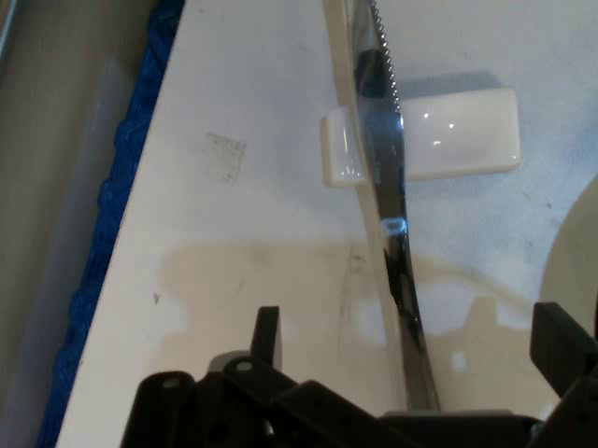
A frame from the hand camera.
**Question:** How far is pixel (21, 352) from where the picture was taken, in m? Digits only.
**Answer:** 0.478

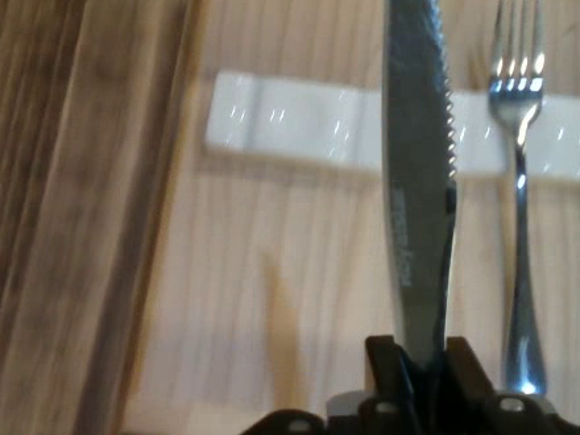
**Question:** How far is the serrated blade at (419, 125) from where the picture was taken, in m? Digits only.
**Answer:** 0.155

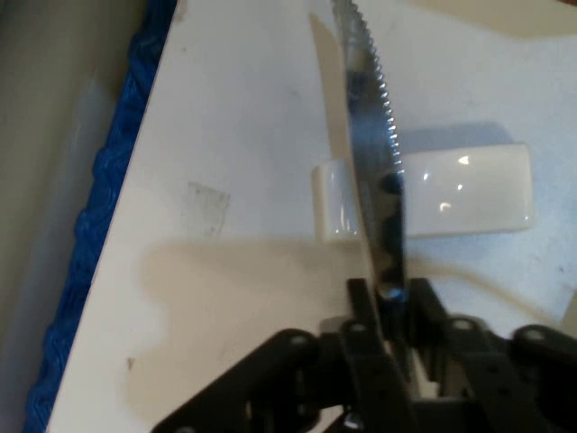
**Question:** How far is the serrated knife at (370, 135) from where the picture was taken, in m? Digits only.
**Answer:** 0.158

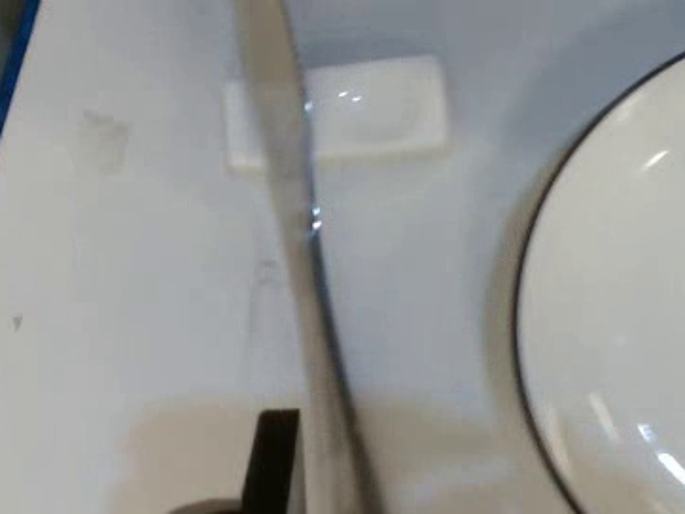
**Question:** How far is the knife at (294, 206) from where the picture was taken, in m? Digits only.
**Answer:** 0.387

